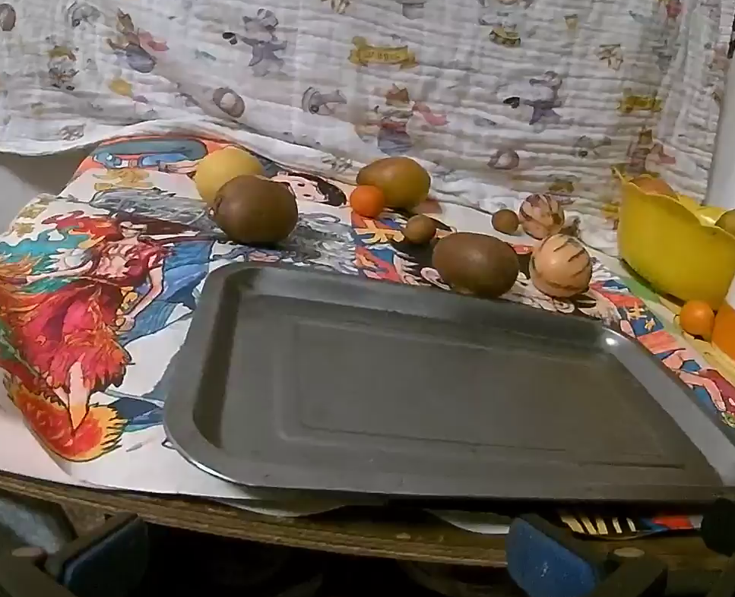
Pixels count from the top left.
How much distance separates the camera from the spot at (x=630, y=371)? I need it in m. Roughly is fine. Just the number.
0.37
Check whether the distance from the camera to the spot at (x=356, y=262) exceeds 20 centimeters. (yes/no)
yes
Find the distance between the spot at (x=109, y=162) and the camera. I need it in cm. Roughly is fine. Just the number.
51
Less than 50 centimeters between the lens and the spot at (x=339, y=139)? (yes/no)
no
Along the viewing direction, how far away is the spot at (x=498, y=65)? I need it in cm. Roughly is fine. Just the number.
58
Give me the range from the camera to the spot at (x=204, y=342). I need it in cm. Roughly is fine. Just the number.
25
